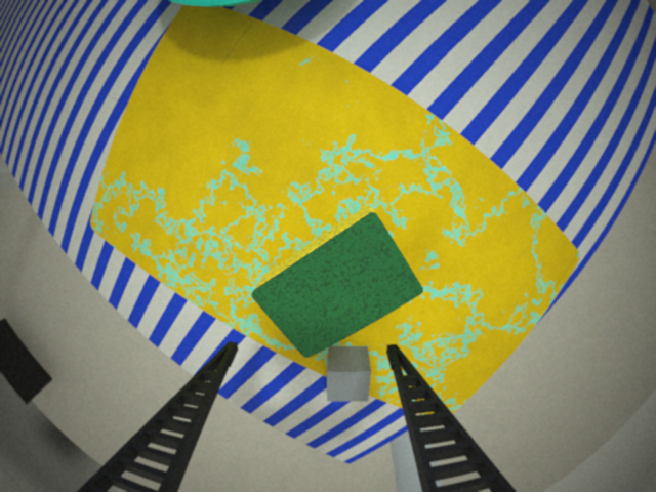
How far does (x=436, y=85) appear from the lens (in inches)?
6.35

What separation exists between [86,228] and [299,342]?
22.1 cm

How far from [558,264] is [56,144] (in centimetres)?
47.7

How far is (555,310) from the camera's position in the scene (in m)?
1.218

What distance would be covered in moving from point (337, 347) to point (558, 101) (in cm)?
26.8

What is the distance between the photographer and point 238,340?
0.221 metres

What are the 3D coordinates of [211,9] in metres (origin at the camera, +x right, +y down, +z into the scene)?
(-0.086, -0.174, 0.148)

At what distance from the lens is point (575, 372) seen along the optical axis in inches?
53.37

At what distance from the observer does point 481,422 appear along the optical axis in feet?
4.807

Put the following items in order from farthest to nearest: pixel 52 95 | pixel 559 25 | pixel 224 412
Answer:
pixel 224 412
pixel 52 95
pixel 559 25

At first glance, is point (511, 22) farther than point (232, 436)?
No

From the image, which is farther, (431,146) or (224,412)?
(224,412)

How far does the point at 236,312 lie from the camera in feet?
0.696

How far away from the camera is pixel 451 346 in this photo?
0.704 feet

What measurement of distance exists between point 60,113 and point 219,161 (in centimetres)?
19.7

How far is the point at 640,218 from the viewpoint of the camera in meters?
1.036

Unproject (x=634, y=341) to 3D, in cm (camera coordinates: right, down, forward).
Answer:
(256.9, 80.2, 129.5)
